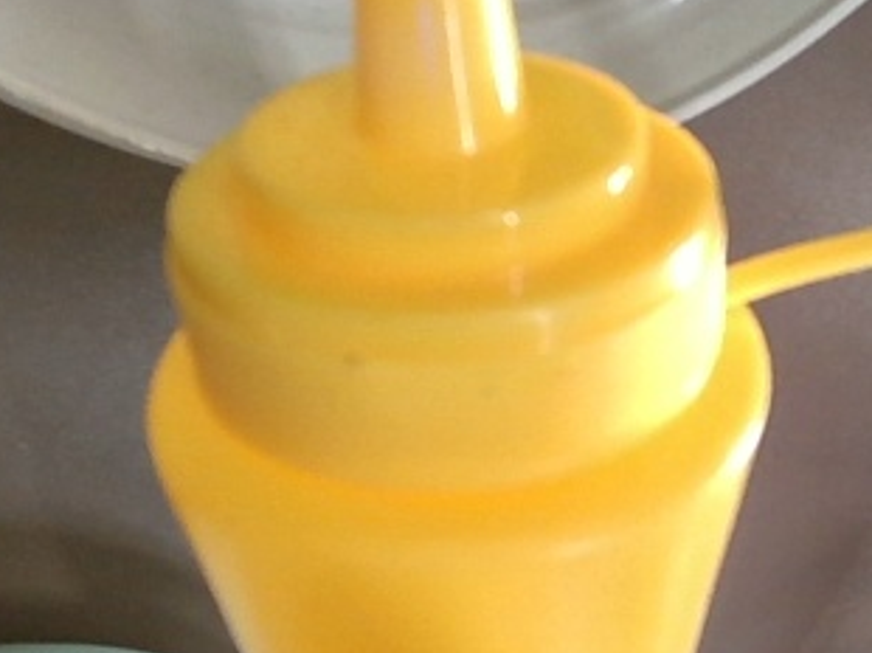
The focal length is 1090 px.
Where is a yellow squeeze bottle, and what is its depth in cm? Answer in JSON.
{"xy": [457, 417], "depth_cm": 6.5}
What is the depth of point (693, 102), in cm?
17.8
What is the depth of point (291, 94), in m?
0.074
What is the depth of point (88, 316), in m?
0.181
